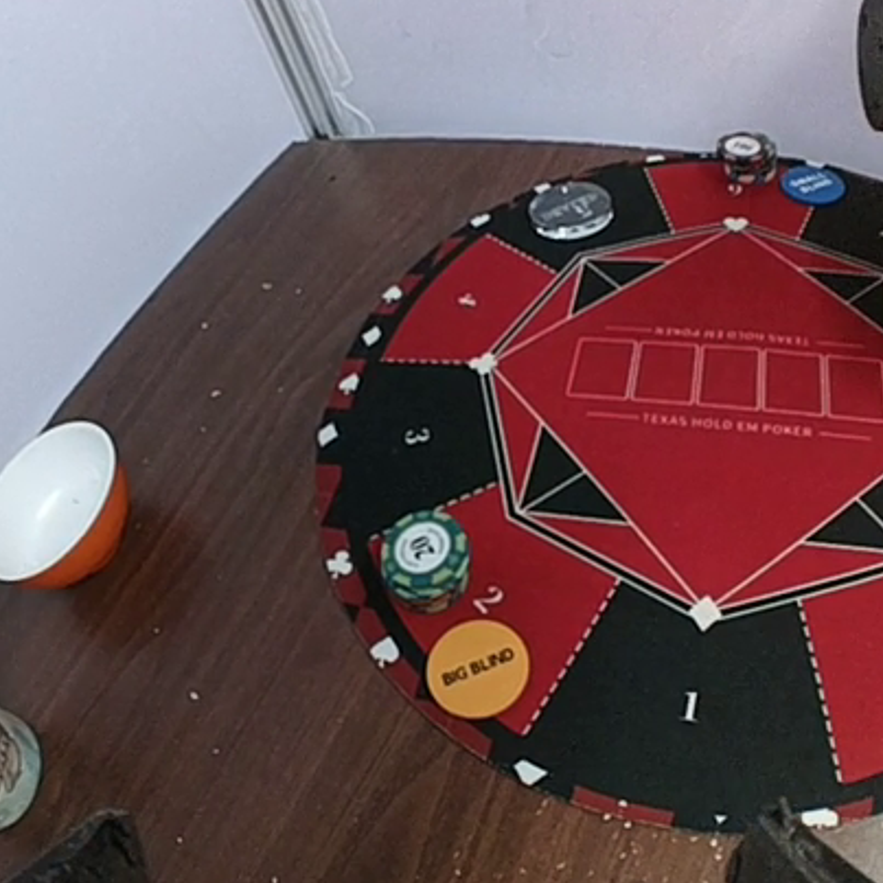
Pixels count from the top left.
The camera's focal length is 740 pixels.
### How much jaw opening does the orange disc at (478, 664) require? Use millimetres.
47 mm

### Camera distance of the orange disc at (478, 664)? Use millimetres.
335 mm

